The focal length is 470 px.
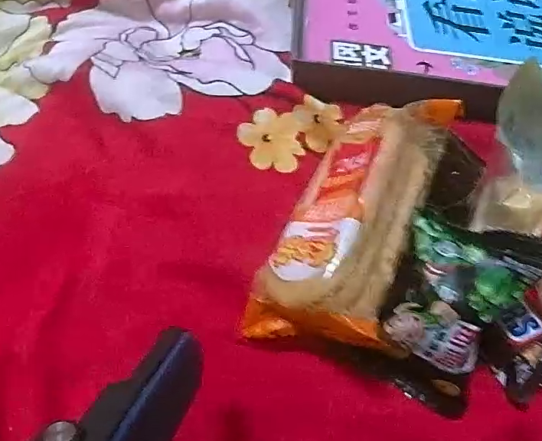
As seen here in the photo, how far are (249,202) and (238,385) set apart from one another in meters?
0.067

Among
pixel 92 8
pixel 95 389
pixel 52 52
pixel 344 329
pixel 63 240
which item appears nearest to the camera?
pixel 344 329

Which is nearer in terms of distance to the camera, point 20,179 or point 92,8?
point 20,179

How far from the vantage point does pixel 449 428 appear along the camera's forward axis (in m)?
0.147

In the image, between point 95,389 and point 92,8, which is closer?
point 95,389

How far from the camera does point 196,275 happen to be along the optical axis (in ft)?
0.546

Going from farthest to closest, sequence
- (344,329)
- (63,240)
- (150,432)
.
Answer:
1. (63,240)
2. (344,329)
3. (150,432)

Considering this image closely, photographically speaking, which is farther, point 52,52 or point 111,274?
point 52,52

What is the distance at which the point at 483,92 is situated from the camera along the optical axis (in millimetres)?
185

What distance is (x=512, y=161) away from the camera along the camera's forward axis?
16.6 cm

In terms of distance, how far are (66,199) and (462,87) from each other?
6.82 inches

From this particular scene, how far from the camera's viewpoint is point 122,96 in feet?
0.623

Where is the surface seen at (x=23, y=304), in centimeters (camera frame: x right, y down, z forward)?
(-10.2, 3.3, 17.0)

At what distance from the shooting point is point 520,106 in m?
0.171

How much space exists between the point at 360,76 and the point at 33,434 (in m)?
0.193

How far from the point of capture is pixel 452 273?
13.7cm

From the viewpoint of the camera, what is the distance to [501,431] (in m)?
0.145

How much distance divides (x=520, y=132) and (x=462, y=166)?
3.4 cm

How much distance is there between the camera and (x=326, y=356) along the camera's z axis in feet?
0.520

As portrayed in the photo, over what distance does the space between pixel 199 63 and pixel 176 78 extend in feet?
0.056

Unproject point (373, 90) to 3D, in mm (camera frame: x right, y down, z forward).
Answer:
(42, -55, 191)

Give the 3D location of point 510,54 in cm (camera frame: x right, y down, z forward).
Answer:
(13.4, -9.6, 23.5)

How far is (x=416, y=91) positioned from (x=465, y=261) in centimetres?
8.5
